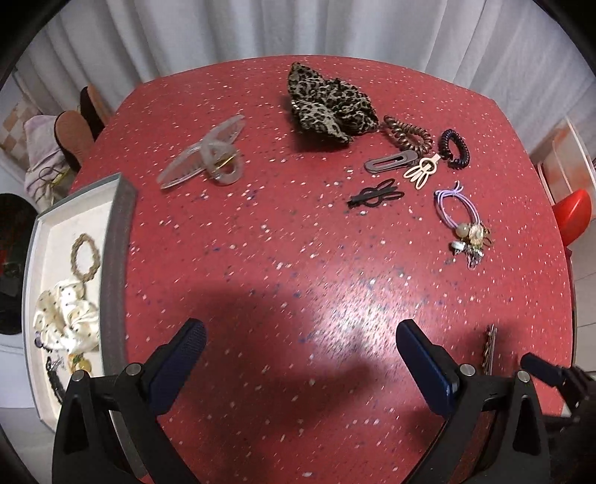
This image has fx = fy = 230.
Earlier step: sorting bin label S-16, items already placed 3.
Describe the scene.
A speckled red table holds scattered hair accessories, with a pale tray of more items at the left. Dark gripper fingers reach in from the bottom, and a light grey curtain hangs behind the table.
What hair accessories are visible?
Scrunchies, hair ties, clips and a claw clip
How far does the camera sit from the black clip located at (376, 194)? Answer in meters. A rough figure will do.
0.18
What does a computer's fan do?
Cools its components
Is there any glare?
Yes, a bright reflection shows on the lower part of the tabletop.
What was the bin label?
The sorting bin label was S-16.
